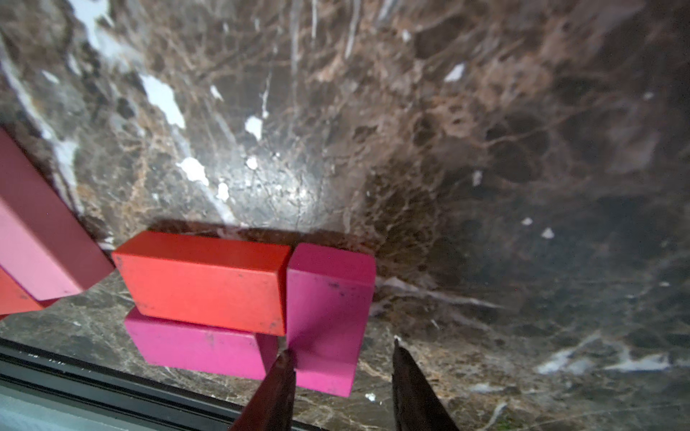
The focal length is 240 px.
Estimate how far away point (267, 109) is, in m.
0.070
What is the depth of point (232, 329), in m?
0.095
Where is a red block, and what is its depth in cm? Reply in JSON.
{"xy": [205, 280], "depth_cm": 8.3}
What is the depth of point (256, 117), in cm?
7.1
